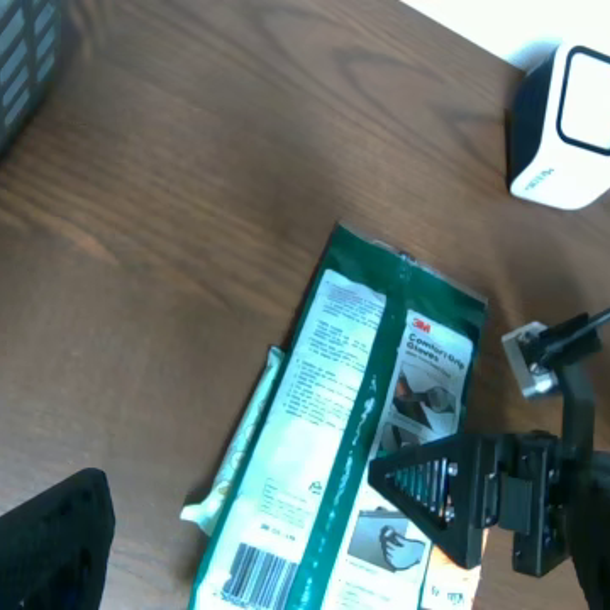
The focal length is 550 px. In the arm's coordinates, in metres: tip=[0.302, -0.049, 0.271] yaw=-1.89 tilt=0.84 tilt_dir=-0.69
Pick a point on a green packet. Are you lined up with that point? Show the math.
Green packet: at (316, 548)
Where the gripper would land if it went straight down: (166, 484)
Gap right in the image ≈ 0.083 m
Gap up in the image ≈ -0.035 m
Image right, in the arm's axes = (cos(yaw), sin(yaw)) = (cos(-1.89), sin(-1.89)) = (-0.314, -0.949)
Image up, in the arm's axes = (-sin(yaw), cos(yaw)) = (0.949, -0.314)
Move = gap right × image right + gap up × image up = 0.083 × (-0.314, -0.949) + (-0.035) × (0.949, -0.314) = (-0.059, -0.068) m
New position = tip + move = (0.302, -0.049) + (-0.059, -0.068) = (0.243, -0.117) m
Distance to move = √((-0.059)² + (-0.068)²) = 0.090 m
Lined up (within 0.02 m)? 0.090 ≥ 0.02, so no
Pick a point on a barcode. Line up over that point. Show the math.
Barcode: at (261, 573)
Where the gripper would land if it went straight down: (166, 484)
Gap right in the image ≈ 0.051 m
Gap up in the image ≈ -0.047 m
Image right, in the arm's axes = (cos(yaw), sin(yaw)) = (cos(-1.89), sin(-1.89)) = (-0.314, -0.949)
Image up, in the arm's axes = (-sin(yaw), cos(yaw)) = (0.949, -0.314)
Move = gap right × image right + gap up × image up = 0.051 × (-0.314, -0.949) + (-0.047) × (0.949, -0.314) = (-0.061, -0.034) m
New position = tip + move = (0.302, -0.049) + (-0.061, -0.034) = (0.241, -0.083) m
Distance to move = √((-0.061)² + (-0.034)²) = 0.070 m
Lined up before the move (within 0.02 m)? 0.070 ≥ 0.02, so no
